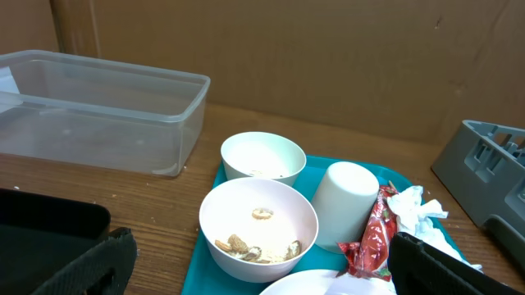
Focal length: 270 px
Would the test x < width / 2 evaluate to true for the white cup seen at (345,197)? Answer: no
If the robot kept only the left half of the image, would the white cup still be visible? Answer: no
